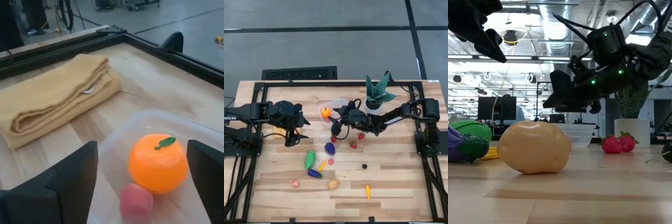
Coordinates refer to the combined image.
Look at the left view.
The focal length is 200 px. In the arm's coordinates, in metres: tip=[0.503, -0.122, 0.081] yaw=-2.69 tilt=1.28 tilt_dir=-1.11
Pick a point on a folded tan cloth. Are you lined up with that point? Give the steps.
Folded tan cloth: at (51, 96)
Spot straight below the gripper: (142, 218)
Error right in the image ≈ -0.114 m
Error up in the image ≈ 0.163 m
Image right, in the arm's axes = (cos(yaw), sin(yaw)) = (cos(-2.69), sin(-2.69)) = (-0.900, -0.436)
Image up, in the arm's axes = (-sin(yaw), cos(yaw)) = (0.436, -0.900)
Move = error right · image right + error up · image up = -0.114 · (-0.900, -0.436) + 0.163 · (0.436, -0.900) = (0.174, -0.097) m
New position = tip + move = (0.503, -0.122) + (0.174, -0.097) = (0.677, -0.219) m
Distance to move = √(0.174² + (-0.097)²) = 0.199 m
Lined up (within 0.02 m)? 0.199 ≥ 0.02, so no
